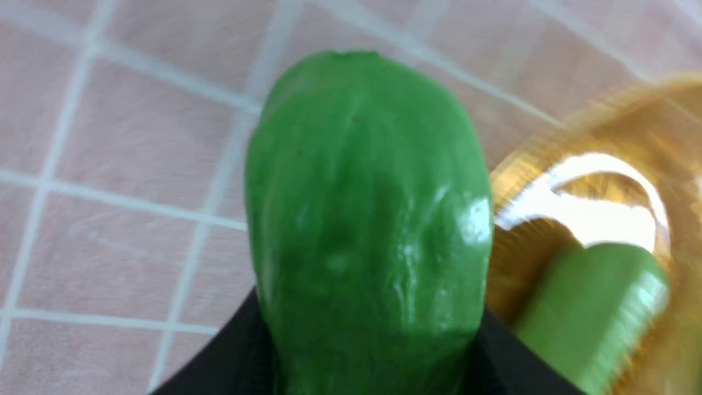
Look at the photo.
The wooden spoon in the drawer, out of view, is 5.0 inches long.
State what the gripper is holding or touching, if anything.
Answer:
The dark gripper appears to be holding a shiny, rounded green object.
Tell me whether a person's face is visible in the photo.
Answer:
No, it isn't.
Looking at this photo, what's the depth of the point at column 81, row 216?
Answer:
Close to 15.2 centimetres.
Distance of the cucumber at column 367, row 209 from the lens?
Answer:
It's 8.0 centimetres away.
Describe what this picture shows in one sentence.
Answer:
A shiny, rounded green object is close to the camera above a pale tiled surface, with a yellowish-brown bowl-like container holding another green object to the right.
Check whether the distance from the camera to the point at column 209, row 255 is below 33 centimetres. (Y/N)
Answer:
Y.
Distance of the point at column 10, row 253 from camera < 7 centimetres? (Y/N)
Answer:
N.
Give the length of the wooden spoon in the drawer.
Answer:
5.0 inches
